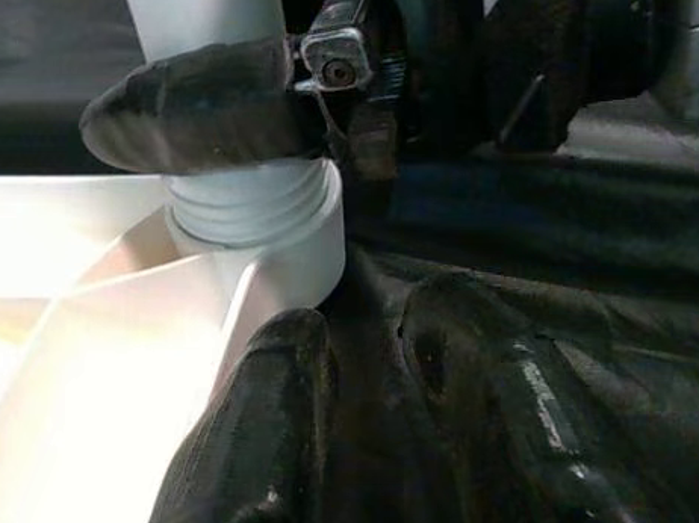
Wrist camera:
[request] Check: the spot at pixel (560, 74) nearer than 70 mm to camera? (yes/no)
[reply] No.
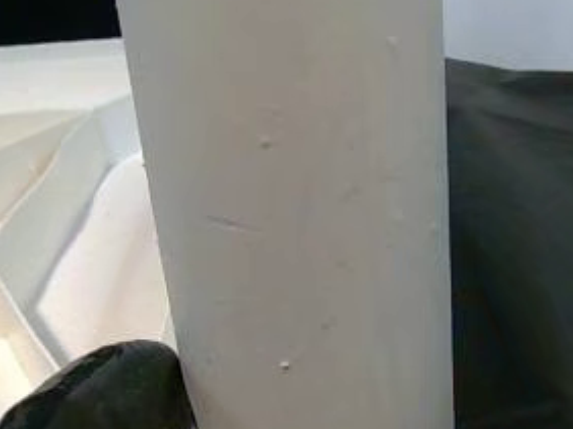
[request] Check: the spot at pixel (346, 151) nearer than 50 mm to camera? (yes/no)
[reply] No.
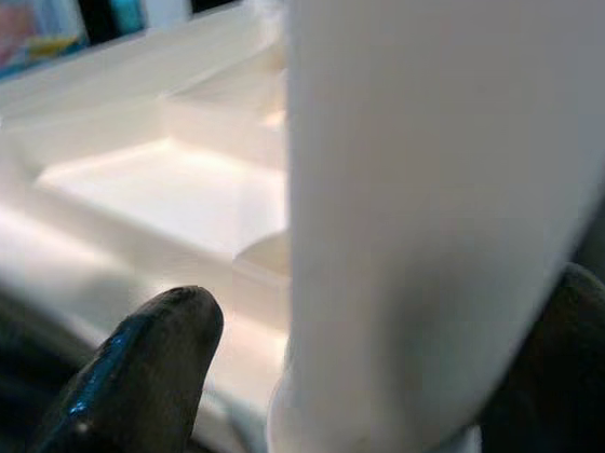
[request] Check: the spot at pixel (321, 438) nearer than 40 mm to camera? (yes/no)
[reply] No.
